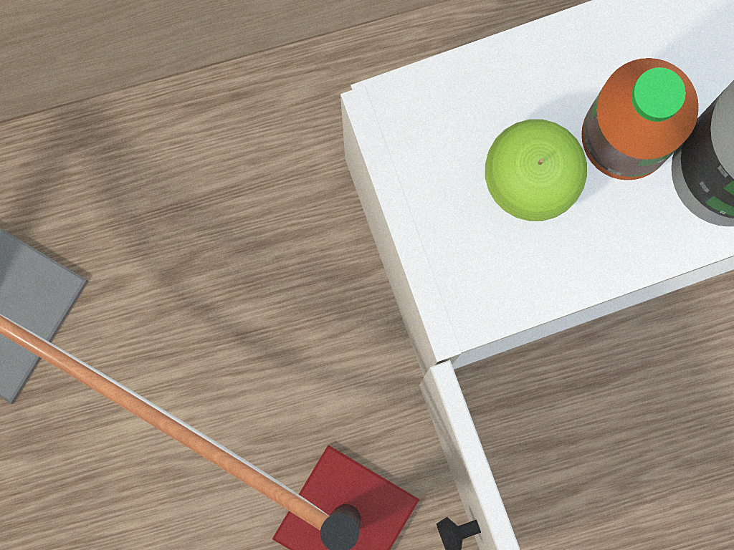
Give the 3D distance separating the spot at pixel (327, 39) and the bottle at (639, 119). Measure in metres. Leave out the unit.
0.46
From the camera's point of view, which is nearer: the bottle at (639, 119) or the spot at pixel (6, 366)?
bottle at (639, 119)
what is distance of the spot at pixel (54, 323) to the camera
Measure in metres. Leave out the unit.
1.54
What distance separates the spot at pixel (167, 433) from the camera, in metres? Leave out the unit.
1.26
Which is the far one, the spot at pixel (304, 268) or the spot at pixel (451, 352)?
spot at pixel (304, 268)
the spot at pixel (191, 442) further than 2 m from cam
No.
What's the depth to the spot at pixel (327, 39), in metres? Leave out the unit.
1.58
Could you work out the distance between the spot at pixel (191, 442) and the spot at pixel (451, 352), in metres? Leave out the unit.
0.18
